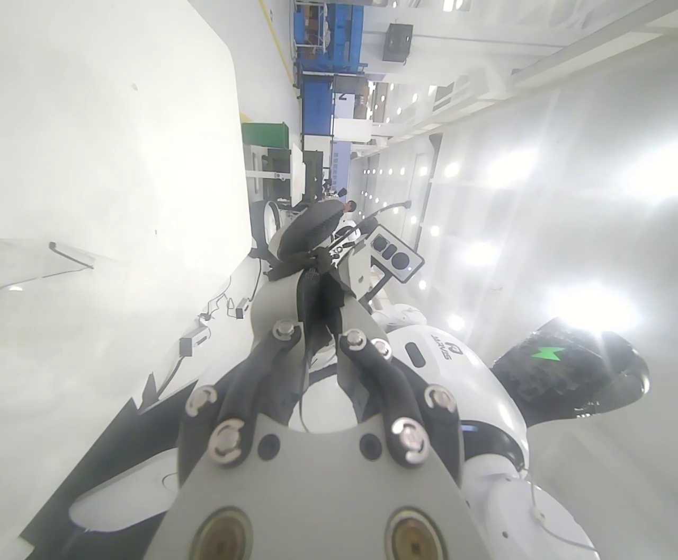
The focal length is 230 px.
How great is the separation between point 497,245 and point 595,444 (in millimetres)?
3148

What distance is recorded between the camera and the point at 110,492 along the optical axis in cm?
49.4

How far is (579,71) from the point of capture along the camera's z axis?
334.4 cm

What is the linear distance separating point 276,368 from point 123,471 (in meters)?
0.706

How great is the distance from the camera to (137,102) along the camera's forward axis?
0.348 meters

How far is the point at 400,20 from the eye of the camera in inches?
166.42

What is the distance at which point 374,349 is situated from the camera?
0.297 ft

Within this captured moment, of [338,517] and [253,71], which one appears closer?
[338,517]

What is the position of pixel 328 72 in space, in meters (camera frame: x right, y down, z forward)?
(0.053, -4.239, 4.886)

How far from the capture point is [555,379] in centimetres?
46.1

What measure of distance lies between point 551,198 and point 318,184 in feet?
12.019

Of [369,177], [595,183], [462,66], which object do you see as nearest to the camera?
[595,183]

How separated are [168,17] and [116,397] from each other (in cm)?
61.4

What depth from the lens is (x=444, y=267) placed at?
5.715 metres

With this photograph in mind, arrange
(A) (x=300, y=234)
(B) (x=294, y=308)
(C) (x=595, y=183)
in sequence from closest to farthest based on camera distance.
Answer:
(B) (x=294, y=308) → (A) (x=300, y=234) → (C) (x=595, y=183)

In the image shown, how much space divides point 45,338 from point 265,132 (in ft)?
9.031

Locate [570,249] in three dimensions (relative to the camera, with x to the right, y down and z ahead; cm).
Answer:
(359.6, -41.9, 347.9)

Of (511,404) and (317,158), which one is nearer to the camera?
(511,404)

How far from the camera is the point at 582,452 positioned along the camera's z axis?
302.6cm

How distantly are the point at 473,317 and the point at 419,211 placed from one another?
3008mm

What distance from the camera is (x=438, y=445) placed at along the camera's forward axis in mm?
66

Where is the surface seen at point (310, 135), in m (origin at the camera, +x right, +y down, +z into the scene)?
(-0.372, -3.427, 5.694)

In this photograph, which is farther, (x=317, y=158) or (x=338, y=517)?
(x=317, y=158)
